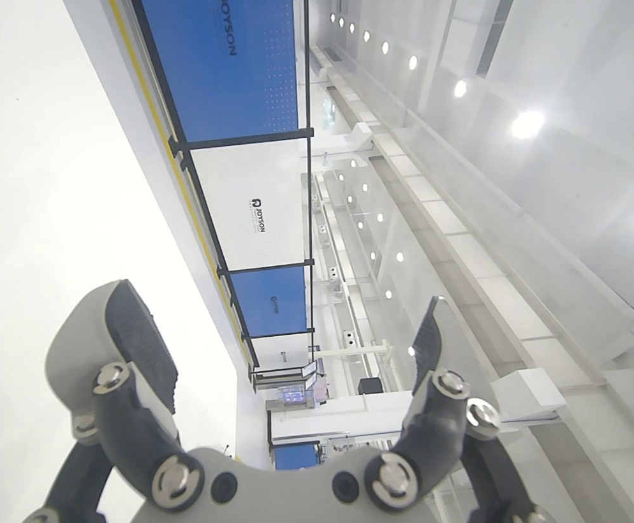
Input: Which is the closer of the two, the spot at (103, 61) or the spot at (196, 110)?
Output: The spot at (103, 61).
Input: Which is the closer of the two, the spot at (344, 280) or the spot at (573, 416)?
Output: The spot at (573, 416).
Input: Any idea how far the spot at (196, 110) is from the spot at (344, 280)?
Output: 15.0 feet.
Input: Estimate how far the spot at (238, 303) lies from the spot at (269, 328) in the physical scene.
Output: 1.8 feet.
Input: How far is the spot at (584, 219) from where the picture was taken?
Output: 9.7 feet.
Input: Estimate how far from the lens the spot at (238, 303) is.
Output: 10.4 feet.
